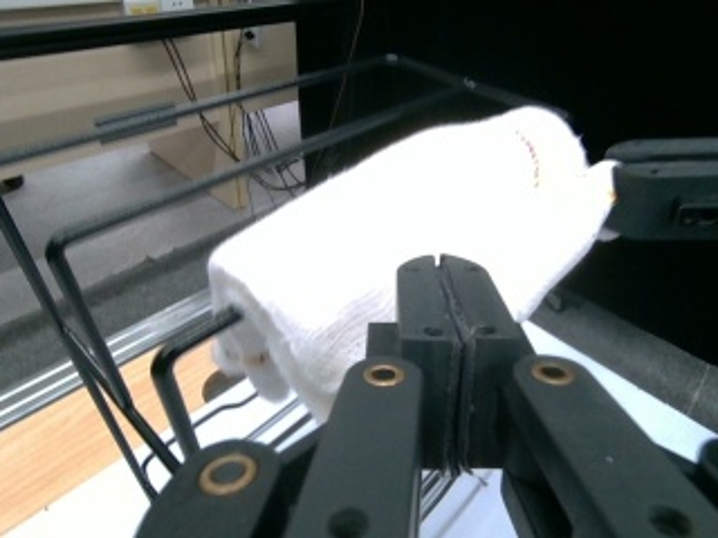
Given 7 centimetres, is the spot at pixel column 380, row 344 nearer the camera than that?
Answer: No
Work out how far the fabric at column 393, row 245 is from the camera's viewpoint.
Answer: That's 12.8 centimetres.
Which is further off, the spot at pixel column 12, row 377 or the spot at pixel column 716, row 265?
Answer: I'd go with the spot at pixel column 12, row 377.
